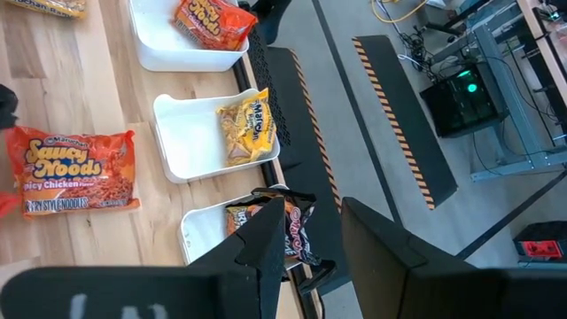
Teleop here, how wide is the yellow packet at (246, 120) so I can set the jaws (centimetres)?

~9.7 cm.

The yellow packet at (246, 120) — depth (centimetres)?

~50.3 cm.

